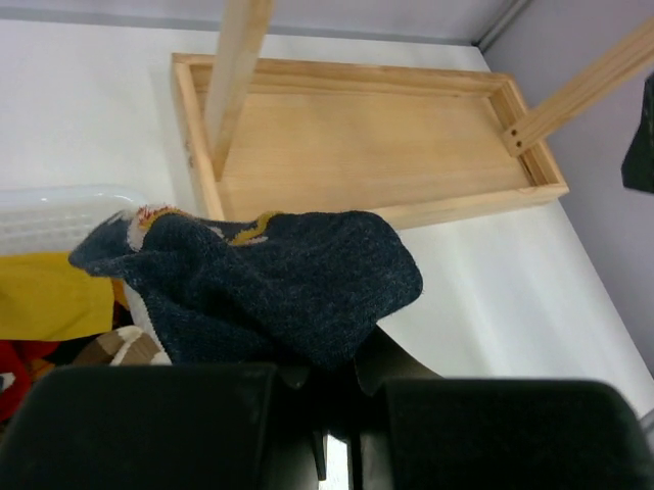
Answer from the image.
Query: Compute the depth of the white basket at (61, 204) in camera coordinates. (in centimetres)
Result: 29.7 cm.
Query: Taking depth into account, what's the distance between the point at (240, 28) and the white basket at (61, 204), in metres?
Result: 0.186 m.
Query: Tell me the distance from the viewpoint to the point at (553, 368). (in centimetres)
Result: 55.7 cm.
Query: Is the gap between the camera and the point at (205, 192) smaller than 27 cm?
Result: No.
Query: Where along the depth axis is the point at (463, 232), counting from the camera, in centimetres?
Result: 58.5 cm.
